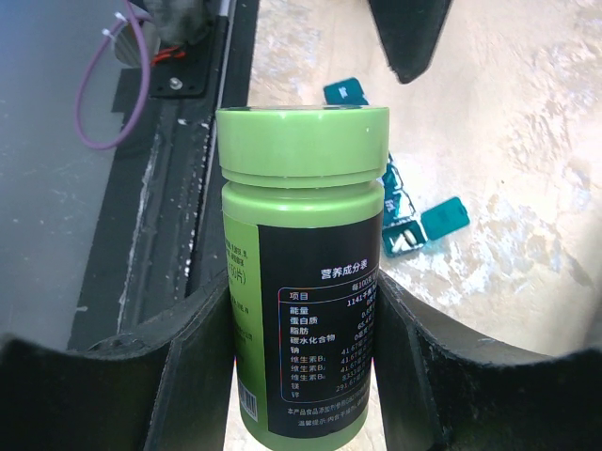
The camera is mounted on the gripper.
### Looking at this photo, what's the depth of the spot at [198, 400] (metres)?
0.088m

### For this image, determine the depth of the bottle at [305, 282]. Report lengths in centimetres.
9.8cm

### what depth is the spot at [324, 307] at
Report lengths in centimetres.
10.2cm

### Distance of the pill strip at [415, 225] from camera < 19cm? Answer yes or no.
no

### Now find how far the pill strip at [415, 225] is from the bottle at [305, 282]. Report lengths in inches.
10.6in

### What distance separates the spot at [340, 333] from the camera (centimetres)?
10.7cm

